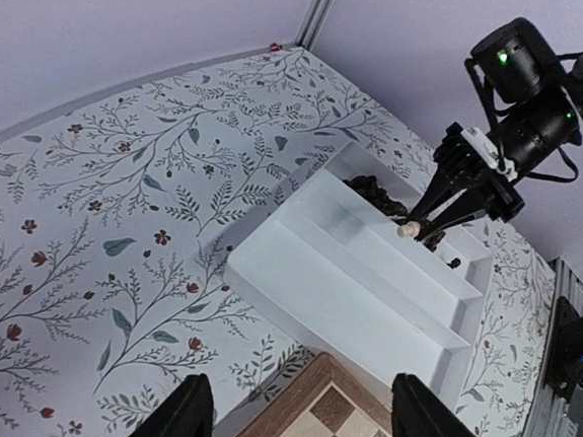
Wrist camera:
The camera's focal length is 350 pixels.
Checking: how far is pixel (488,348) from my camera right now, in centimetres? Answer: About 37.7 cm.
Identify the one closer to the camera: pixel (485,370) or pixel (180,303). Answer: Pixel (180,303).
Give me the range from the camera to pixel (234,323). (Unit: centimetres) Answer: About 30.0 cm.
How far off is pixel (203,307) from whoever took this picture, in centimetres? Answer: About 29.9 cm.
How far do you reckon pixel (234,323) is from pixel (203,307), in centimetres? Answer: About 3.2 cm.
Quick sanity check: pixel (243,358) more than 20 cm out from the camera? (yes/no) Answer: Yes.
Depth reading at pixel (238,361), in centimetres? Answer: About 28.2 cm.
